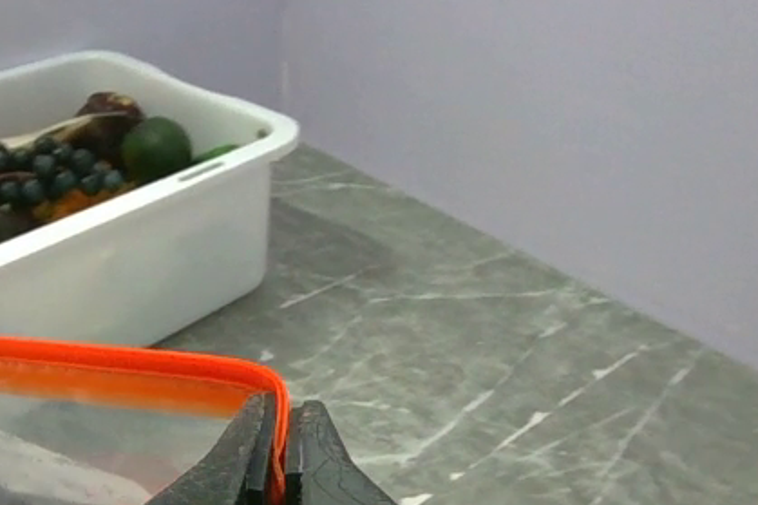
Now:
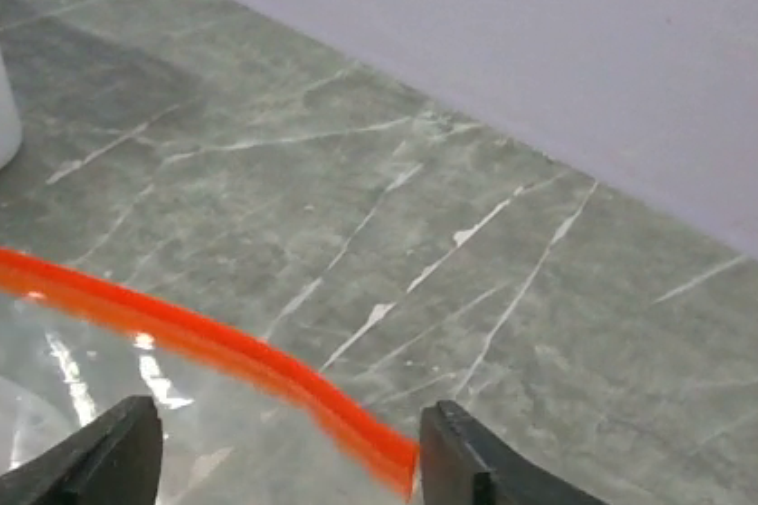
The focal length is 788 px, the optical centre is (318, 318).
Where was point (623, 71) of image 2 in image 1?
[727, 263]
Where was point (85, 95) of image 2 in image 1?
[306, 252]
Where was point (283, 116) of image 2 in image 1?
[457, 280]
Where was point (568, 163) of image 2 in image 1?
[682, 332]
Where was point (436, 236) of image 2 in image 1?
[580, 371]
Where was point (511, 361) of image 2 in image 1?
[641, 459]
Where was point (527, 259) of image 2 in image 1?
[651, 393]
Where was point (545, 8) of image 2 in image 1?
[668, 216]
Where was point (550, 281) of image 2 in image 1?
[670, 409]
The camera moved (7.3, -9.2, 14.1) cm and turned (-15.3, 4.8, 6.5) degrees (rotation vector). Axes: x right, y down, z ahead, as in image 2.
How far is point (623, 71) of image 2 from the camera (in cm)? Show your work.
Match in image 1: (727, 263)
Lens distortion: small
With the camera's turn undone = (727, 263) rotated by (15.3, -4.8, -6.5) degrees = (648, 4)
Parallax in y = 4 - 71 = -67 px
Pixels from centre = 4 - 318 = -314 px
Depth = (focal length × move down - pixels from centre × move ahead) / parallax = (788 × (-9.2) - (-314) × 14.1) / (-67) = (-7249.6 - (-4427.4)) / (-67) = -2822.2 / (-67) = 42.1 cm
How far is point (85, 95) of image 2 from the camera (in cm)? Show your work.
Match in image 1: (306, 252)
Lens distortion: small
With the camera's turn undone = (306, 252) rotated by (15.3, -4.8, -6.5) degrees = (216, 35)
Parallax in x = 216 - 85 = 131 px
Pixels from centre = 216 - 318 = -102 px
Depth = (focal length × move right - pixels from centre × move ahead) / parallax = (788 × 7.3 - (-102) × 14.1) / 131 = (5752.4 - (-1438.2)) / 131 = 7190.6 / 131 = 54.9 cm
